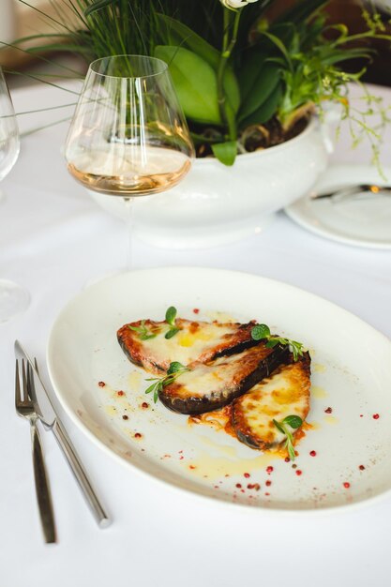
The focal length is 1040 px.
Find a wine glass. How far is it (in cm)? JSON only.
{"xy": [128, 130], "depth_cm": 95.2}
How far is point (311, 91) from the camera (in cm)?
113.1
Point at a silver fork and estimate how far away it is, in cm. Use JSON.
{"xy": [36, 449], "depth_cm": 82.1}
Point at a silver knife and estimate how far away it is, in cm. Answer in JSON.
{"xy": [62, 438], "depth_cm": 82.8}
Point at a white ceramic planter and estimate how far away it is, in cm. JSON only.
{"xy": [228, 195], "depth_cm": 106.3}
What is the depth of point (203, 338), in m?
0.913
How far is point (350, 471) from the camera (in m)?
0.804
